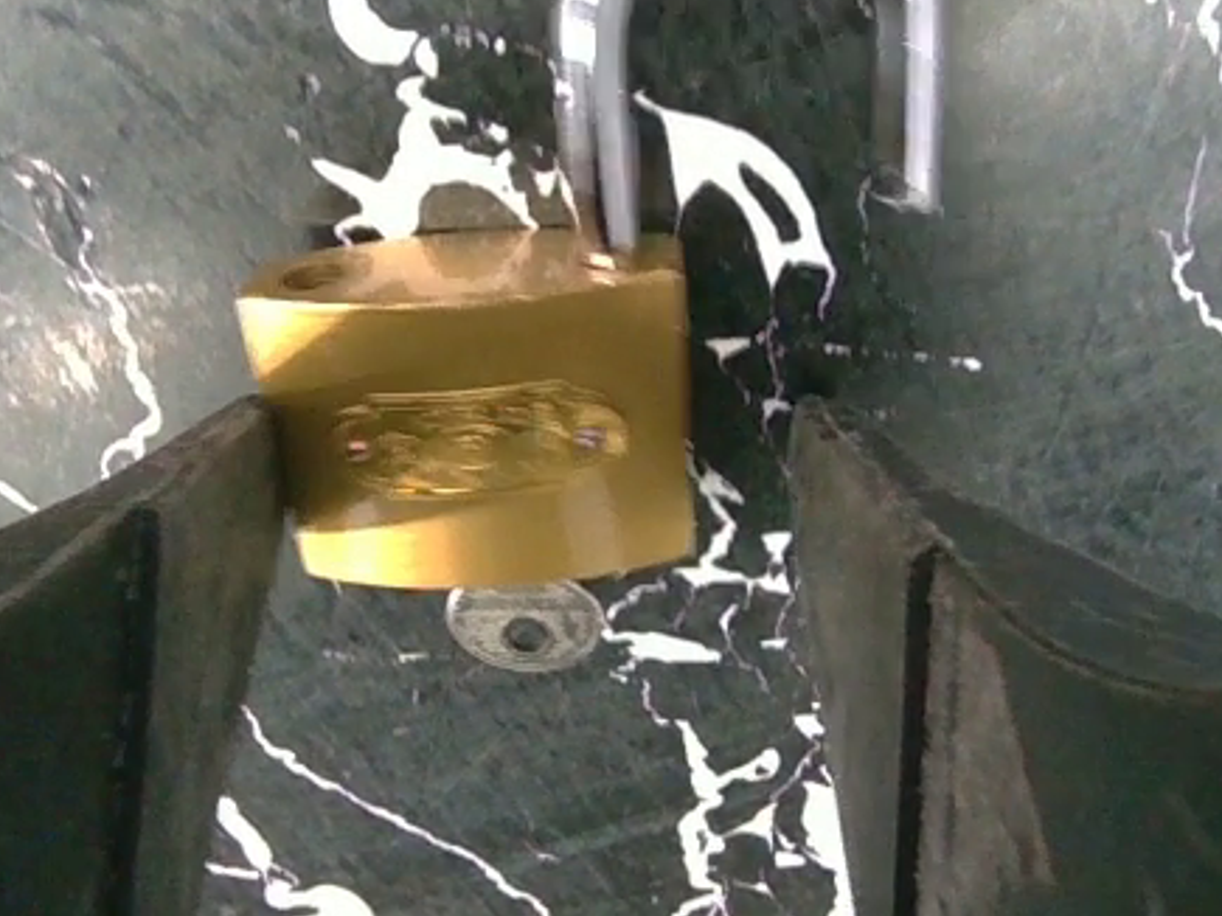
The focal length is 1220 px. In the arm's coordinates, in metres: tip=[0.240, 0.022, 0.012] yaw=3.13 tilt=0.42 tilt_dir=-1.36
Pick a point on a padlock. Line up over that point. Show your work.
Padlock: pixel (467, 355)
Going straight down, the gripper lands at: (533, 426)
Offset right in the image ≈ -0.005 m
Offset up in the image ≈ 0.016 m
Image right, in the arm's axes = (cos(yaw), sin(yaw)) = (cos(3.13), sin(3.13)) = (-1.000, 0.012)
Image up, in the arm's axes = (-sin(yaw), cos(yaw)) = (-0.012, -1.000)
Move = offset right × image right + offset up × image up = -0.005 × (-1.000, 0.012) + 0.016 × (-0.012, -1.000) = (0.005, -0.016) m
New position = tip + move = (0.240, 0.022) + (0.005, -0.016) = (0.245, 0.006) m
Length of the move = √(0.005² + (-0.016)²) = 0.017 m
Lined up before moving (within 0.02 m)? 0.017 < 0.02, so yes
